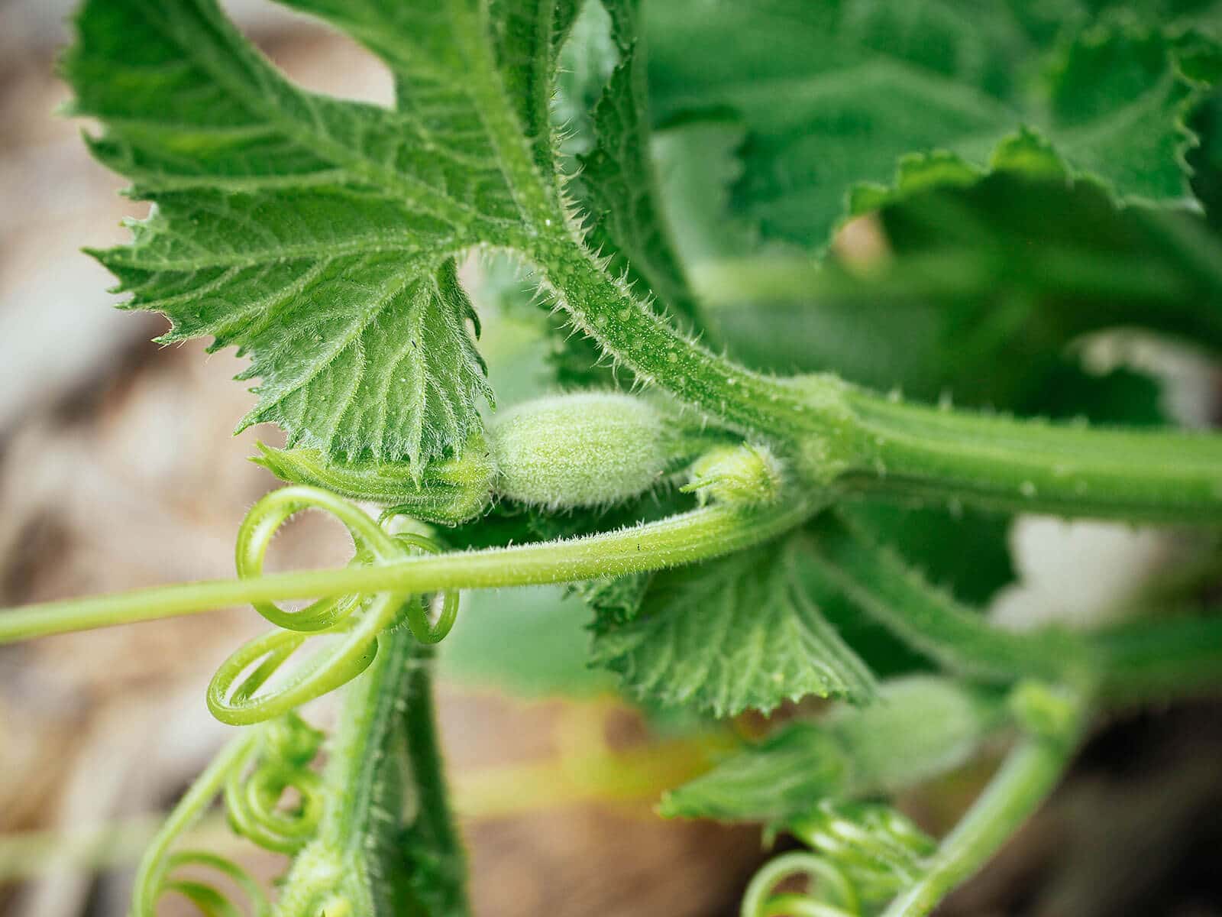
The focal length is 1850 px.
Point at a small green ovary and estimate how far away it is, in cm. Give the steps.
Location: (583, 449)
Edges: (495, 456), (681, 442)
Size in the image = sqrt((681 - 495)^2 + (456 - 442)^2) = 187 px
Actual size: about 2.0 cm
Distance from the camera = focal length * actual size / size in the image = 1850 * 2.0 / 187 = 19.8 cm
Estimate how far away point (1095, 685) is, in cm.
28.2
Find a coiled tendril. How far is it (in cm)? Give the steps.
Location: (321, 613)
Edges: (225, 720), (391, 515)
Size in the image = sqrt((391 - 225)^2 + (720 - 515)^2) = 264 px
Actual size: about 2.7 cm
Distance from the camera = focal length * actual size / size in the image = 1850 * 2.7 / 264 = 18.9 cm
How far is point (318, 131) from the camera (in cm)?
18.6
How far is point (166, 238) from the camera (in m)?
0.185
